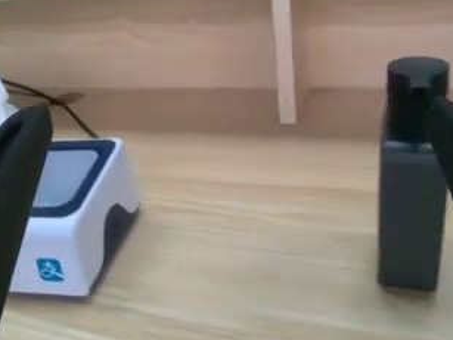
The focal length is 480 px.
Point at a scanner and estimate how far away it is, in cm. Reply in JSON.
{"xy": [70, 232], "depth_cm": 31.1}
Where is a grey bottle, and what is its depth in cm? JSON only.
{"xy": [413, 187], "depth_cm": 25.6}
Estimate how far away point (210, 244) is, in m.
0.37
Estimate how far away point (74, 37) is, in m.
0.70
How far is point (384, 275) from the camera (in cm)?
29.6
